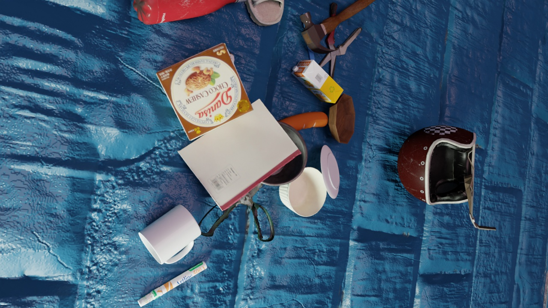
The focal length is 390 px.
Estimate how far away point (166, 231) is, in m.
0.724
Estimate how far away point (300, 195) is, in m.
0.902
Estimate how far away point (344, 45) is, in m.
1.015
